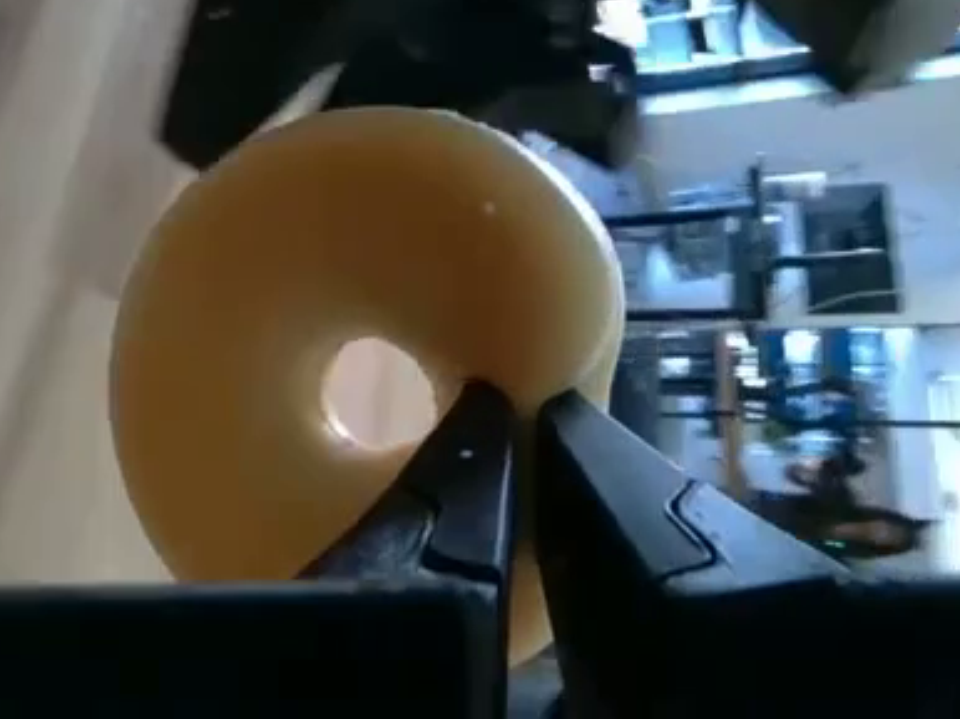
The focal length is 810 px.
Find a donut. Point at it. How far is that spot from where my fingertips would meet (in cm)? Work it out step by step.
Where the fingertips would meet: pixel (533, 411), depth ≈ 10.9 cm
Donut: pixel (384, 225), depth ≈ 11.4 cm
Forward = object depth − fingertip depth = 11.4 − 10.9 = 0.5 cm
Right of the fingertips ≈ -2.1 cm
Down from the fingertips ≈ -2.5 cm
Total distance = √(forward² + right² + down²) = √(0.5² + (-2.1)² + (-2.5)²) = 3.3 cm
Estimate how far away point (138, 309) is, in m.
0.120
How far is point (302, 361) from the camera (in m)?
0.124
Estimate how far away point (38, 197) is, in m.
0.238
